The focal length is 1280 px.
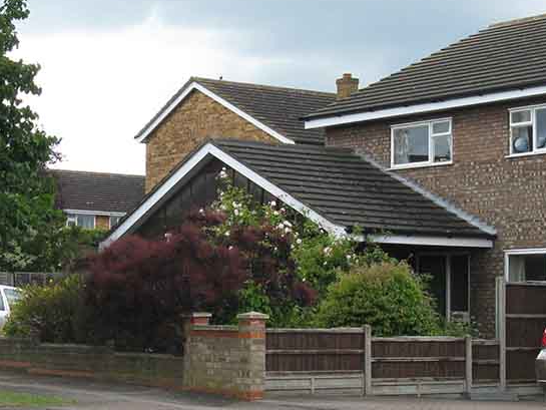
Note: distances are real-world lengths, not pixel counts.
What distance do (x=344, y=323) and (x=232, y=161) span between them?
6370 millimetres

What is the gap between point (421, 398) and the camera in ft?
63.1

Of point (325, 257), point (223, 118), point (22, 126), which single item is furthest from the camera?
point (223, 118)

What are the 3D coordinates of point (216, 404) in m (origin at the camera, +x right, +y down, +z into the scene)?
(-0.74, 2.65, 16.84)

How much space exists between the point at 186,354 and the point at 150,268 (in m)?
1.39

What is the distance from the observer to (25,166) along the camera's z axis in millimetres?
18264

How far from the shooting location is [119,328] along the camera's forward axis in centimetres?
1983

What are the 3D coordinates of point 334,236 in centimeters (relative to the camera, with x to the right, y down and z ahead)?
(108, 55, 2259)

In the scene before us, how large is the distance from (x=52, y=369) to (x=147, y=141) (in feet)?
74.5

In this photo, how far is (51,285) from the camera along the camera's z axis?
2286cm

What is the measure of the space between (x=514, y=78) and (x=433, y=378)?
7.77 meters

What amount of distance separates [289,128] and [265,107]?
220cm

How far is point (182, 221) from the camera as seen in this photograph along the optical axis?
19813mm

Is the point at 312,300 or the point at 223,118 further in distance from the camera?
the point at 223,118

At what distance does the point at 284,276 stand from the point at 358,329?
58.9 inches

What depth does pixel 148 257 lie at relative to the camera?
18522 mm

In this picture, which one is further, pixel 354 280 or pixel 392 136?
pixel 392 136

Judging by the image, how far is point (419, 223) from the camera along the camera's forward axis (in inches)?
968

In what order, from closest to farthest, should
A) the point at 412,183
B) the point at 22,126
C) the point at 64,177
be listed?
the point at 22,126
the point at 412,183
the point at 64,177

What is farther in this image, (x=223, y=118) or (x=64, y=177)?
(x=64, y=177)

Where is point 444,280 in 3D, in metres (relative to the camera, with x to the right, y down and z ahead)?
(3.46, 1.53, 25.96)

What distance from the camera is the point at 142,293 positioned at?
18.8 metres

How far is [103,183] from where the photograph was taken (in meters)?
76.9
